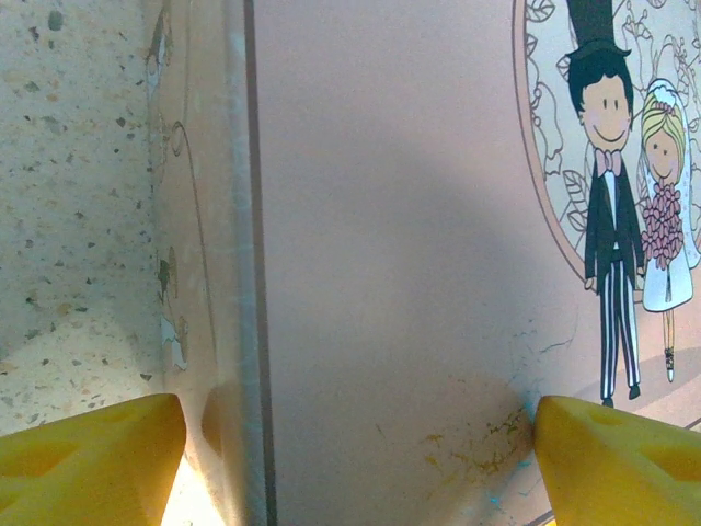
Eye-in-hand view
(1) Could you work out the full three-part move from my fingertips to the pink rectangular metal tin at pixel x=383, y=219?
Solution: right 0.2 inches / up 1.8 inches / forward 0.1 inches
